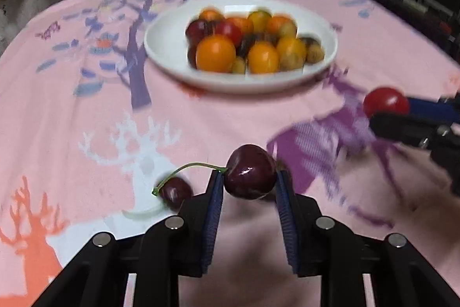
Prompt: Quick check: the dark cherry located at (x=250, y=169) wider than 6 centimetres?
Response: No.

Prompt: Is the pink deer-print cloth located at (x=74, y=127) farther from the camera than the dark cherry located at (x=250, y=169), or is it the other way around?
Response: The pink deer-print cloth is the more distant one.

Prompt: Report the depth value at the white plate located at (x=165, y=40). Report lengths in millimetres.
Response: The camera is 303 millimetres from the white plate located at (x=165, y=40).

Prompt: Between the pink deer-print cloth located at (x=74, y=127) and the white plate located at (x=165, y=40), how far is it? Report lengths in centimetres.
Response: I'd say 16.6 centimetres.

